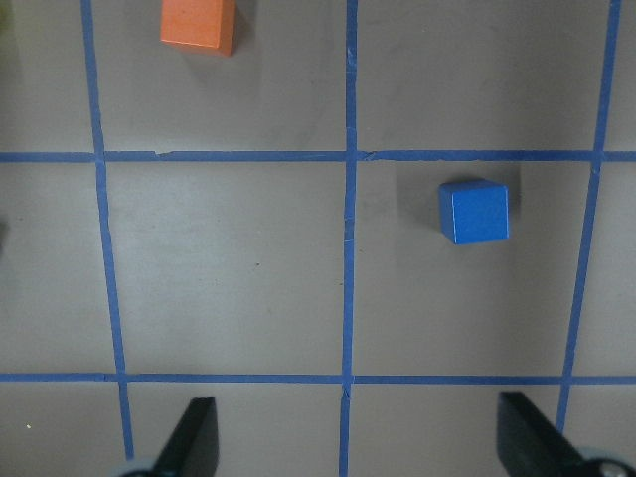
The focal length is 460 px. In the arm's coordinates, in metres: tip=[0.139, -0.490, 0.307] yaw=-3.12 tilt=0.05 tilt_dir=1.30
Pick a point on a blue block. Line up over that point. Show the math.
Blue block: at (473, 206)
Going straight down, the gripper lands at: (337, 245)
Error right in the picture ≈ 0.121 m
Error up in the picture ≈ 0.042 m
Picture right, in the arm's axes = (cos(yaw), sin(yaw)) = (cos(-3.12), sin(-3.12)) = (-1.000, -0.022)
Picture up, in the arm's axes = (-sin(yaw), cos(yaw)) = (0.022, -1.000)
Move = error right × picture right + error up × picture up = 0.121 × (-1.000, -0.022) + 0.042 × (0.022, -1.000) = (-0.120, -0.045) m
Goal = tip + move = (0.139, -0.490) + (-0.120, -0.045) = (0.019, -0.535) m
Length of the move = √((-0.120)² + (-0.045)²) = 0.128 m
Lined up already (within 0.02 m)? 0.128 ≥ 0.02, so no
